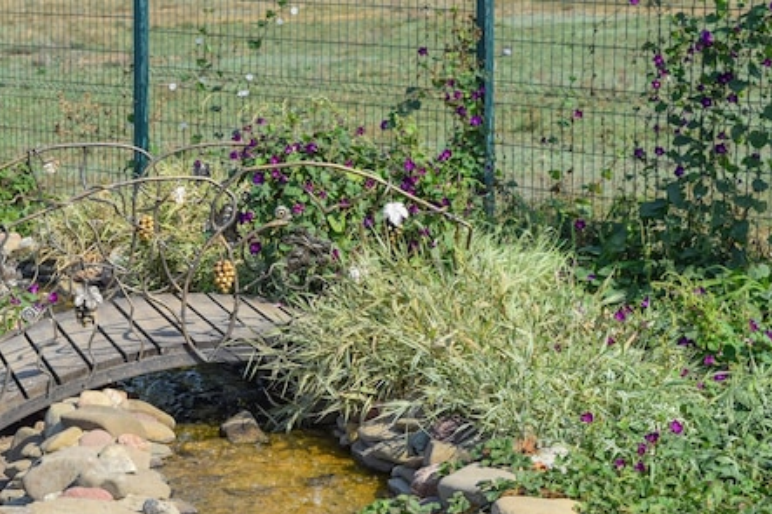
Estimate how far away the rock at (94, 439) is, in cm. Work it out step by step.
Edges: (80, 436), (113, 441)
Real size: about 14.1 cm
Size in pixels = sqrt((113 - 80)^2 + (441 - 436)^2) = 33 px
Focal length: about 1620 px
Depth = focal length * real size / size in pixels = 1620 * 14.1 / 33 = 692.2 cm
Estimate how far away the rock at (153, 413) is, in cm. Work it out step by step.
Edges: (124, 402), (176, 424)
Real size: about 26.4 cm
Size in pixels = sqrt((176 - 124)^2 + (424 - 402)^2) = 56 px
Depth = focal length * real size / size in pixels = 1620 * 26.4 / 56 = 763.7 cm
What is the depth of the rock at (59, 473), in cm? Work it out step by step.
Edges: (28, 497), (93, 448)
Real size: about 32.3 cm
Size in pixels = sqrt((93 - 28)^2 + (497 - 448)^2) = 81 px
Depth = focal length * real size / size in pixels = 1620 * 32.3 / 81 = 646.0 cm
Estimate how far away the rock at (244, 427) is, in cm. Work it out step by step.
Edges: (220, 432), (264, 432)
Real size: about 20.3 cm
Size in pixels = 264 - 220 = 44 px
Depth = focal length * real size / size in pixels = 1620 * 20.3 / 44 = 747.4 cm
